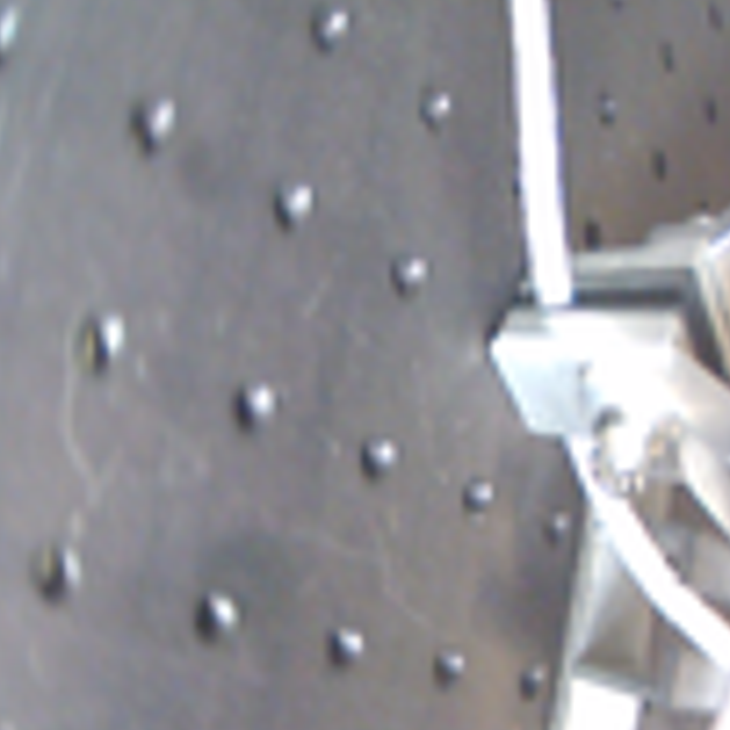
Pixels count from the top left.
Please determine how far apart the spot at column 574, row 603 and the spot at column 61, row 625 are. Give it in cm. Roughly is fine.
11 centimeters

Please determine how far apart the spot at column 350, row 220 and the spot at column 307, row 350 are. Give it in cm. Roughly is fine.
2 centimeters

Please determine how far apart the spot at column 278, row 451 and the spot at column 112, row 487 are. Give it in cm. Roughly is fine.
3 centimeters

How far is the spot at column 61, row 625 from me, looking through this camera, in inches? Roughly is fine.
4 inches

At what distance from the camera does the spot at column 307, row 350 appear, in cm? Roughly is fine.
12 centimeters

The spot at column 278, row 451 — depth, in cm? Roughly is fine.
12 centimeters

